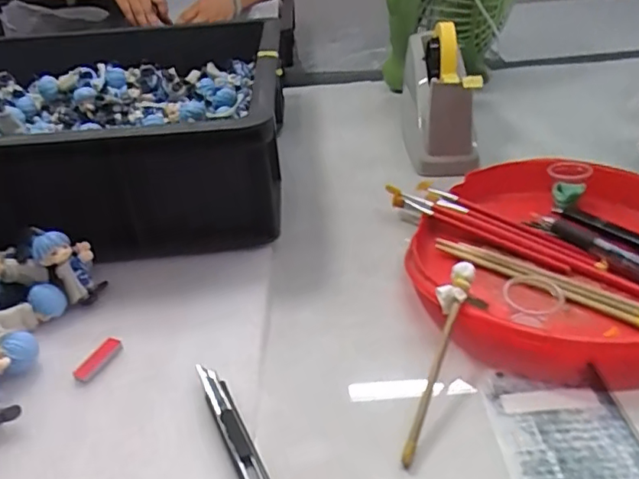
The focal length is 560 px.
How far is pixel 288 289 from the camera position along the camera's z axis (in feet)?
1.466

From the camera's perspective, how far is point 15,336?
38.7 cm

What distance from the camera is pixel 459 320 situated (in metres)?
0.371

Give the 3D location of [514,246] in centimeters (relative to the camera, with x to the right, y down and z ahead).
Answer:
(16.3, 0.6, 47.0)

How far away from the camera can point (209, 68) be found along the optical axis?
76.9 cm

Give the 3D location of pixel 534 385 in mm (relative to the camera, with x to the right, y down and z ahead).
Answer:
(138, 94, 360)

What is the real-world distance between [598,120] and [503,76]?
0.230 metres

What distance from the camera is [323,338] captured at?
40.3cm

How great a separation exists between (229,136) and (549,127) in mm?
453

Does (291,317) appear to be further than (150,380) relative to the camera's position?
Yes

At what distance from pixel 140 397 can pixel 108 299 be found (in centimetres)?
11.5

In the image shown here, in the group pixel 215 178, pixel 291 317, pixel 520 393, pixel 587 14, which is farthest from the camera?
pixel 587 14

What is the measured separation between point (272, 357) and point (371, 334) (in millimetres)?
74

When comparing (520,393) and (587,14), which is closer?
(520,393)

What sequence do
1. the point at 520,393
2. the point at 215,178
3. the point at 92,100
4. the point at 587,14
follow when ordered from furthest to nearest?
the point at 587,14
the point at 92,100
the point at 215,178
the point at 520,393

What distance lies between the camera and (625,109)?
0.721m

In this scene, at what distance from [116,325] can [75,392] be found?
65 millimetres

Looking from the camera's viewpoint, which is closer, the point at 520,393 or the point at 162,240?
the point at 520,393

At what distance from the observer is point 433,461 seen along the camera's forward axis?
1.039 feet

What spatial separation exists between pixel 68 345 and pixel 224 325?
0.375 feet

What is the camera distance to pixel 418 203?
20.59 inches

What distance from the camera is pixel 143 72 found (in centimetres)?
68.6

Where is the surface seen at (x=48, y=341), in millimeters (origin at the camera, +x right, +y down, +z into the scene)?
(-201, 76, 417)
